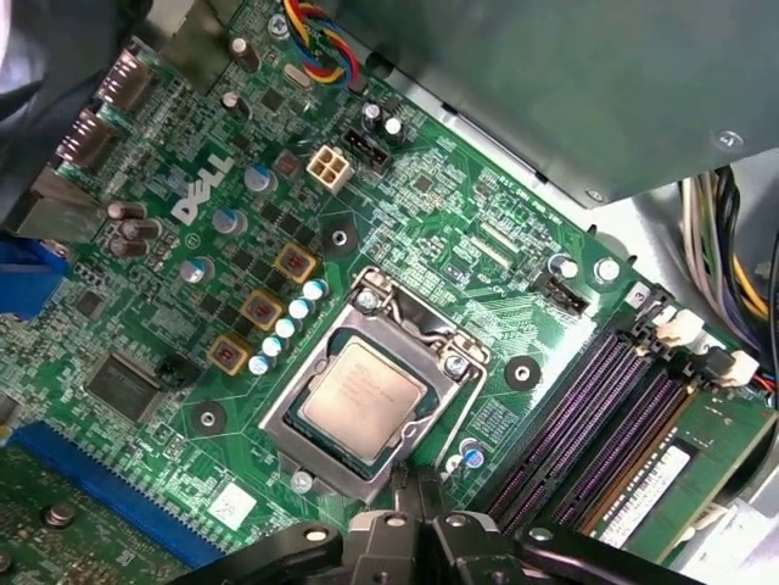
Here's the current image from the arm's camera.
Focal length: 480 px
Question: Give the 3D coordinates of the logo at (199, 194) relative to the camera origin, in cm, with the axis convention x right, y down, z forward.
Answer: (-6.4, -3.5, 16.0)

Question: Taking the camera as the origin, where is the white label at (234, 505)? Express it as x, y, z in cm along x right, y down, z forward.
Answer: (-5.3, 7.1, 16.4)

